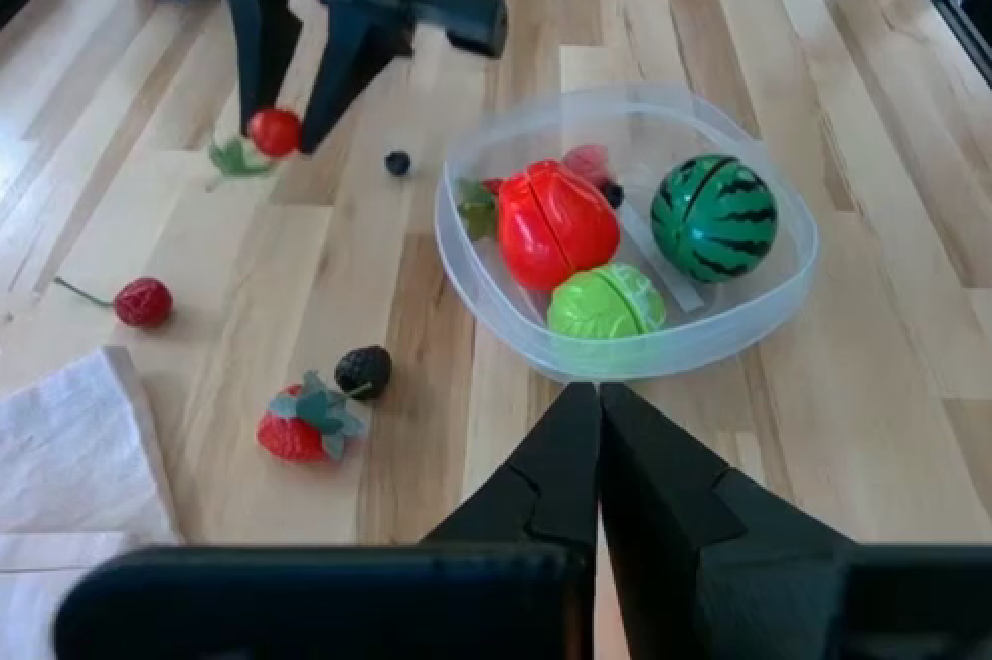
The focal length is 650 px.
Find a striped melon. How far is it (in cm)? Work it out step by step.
Location: (715, 216)
Edge pixels: (669, 174), (757, 262)
Span in pixels = sqrt((757 - 669)^2 + (262 - 174)^2) = 124 px
Real span: about 6.1 cm
Distance = focal length * real span / span in pixels = 650 * 6.1 / 124 = 32.0 cm
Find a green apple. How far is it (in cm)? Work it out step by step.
Location: (606, 306)
Edge pixels: (552, 300), (663, 300)
Span in pixels = 663 - 552 = 111 px
Real span: about 5.0 cm
Distance = focal length * real span / span in pixels = 650 * 5.0 / 111 = 29.3 cm
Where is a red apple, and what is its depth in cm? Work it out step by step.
Location: (548, 220)
Edge pixels: (500, 248), (601, 196)
Span in pixels = sqrt((601 - 500)^2 + (248 - 196)^2) = 114 px
Real span: about 5.5 cm
Distance = focal length * real span / span in pixels = 650 * 5.5 / 114 = 31.4 cm
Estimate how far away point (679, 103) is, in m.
0.439
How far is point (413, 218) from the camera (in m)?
0.375
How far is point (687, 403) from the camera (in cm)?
30.8
